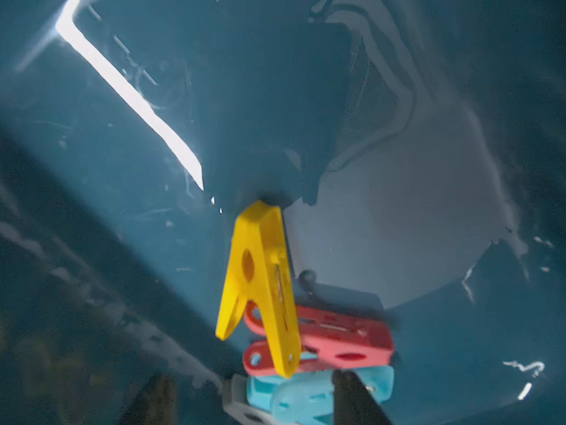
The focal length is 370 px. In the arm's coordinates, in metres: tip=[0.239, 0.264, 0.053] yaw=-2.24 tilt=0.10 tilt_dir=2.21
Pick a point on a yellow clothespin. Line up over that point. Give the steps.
Yellow clothespin: pixel (258, 280)
Where the gripper would land: (260, 313)
Error right in the picture ≈ -0.001 m
Error up in the picture ≈ 0.009 m
Picture right, in the arm's axes = (cos(yaw), sin(yaw)) = (cos(-2.24), sin(-2.24)) = (-0.620, -0.784)
Picture up, in the arm's axes = (-sin(yaw), cos(yaw)) = (0.784, -0.620)
Move = error right * picture right + error up * picture up = -0.001 * (-0.620, -0.784) + 0.009 * (0.784, -0.620) = (0.008, -0.005) m
Target = tip + move = (0.239, 0.264) + (0.008, -0.005) = (0.247, 0.259) m
Length of the move = sqrt(0.008^2 + (-0.005)^2) = 0.009 m
Lined up before moving (within 0.02 m)? 0.009 < 0.02, so yes
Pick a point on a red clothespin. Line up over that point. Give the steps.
Red clothespin: pixel (348, 342)
Where the gripper would land: (260, 313)
Error right in the picture ≈ 0.031 m
Error up in the picture ≈ -0.025 m
Picture right, in the arm's axes = (cos(yaw), sin(yaw)) = (cos(-2.24), sin(-2.24)) = (-0.620, -0.784)
Picture up, in the arm's axes = (-sin(yaw), cos(yaw)) = (0.784, -0.620)
Move = error right * picture right + error up * picture up = 0.031 * (-0.620, -0.784) + (-0.025) * (0.784, -0.620) = (-0.039, -0.009) m
Target = tip + move = (0.239, 0.264) + (-0.039, -0.009) = (0.200, 0.255) m
Length of the move = sqrt((-0.039)^2 + (-0.009)^2) = 0.040 m
Lined up before moving (within 0.02 m)? 0.040 >= 0.02, so no
